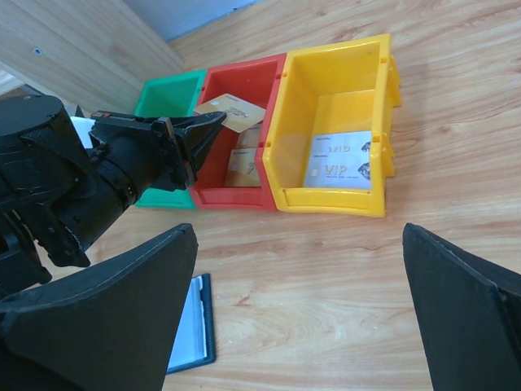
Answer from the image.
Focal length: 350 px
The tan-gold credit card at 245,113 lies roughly 11.3 inches from the fingertips.
